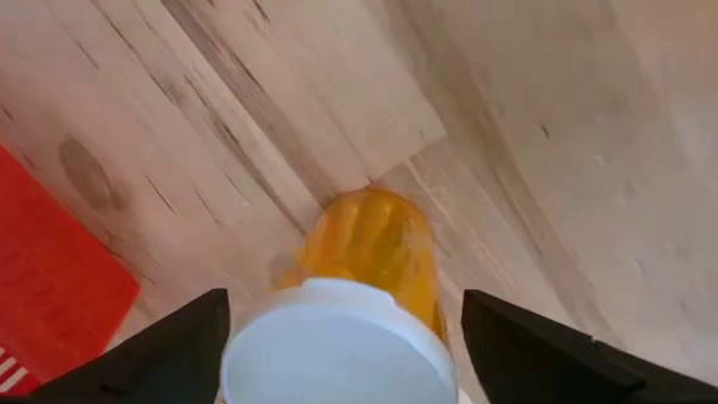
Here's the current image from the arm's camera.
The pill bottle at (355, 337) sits 1.5 inches from the gripper's fingertips.
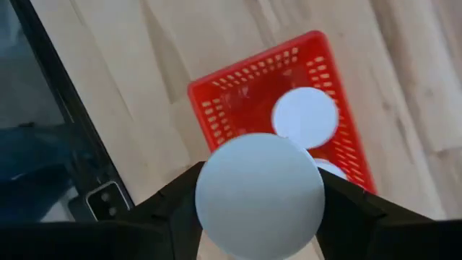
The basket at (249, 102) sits 5.4 inches from the gripper's fingertips.
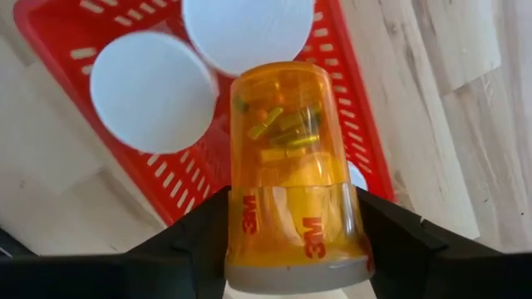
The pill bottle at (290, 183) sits 1.4 inches from the gripper's fingertips.
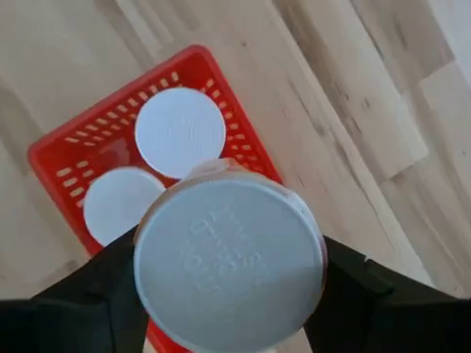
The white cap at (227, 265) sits 1.4 inches from the gripper's fingertips.
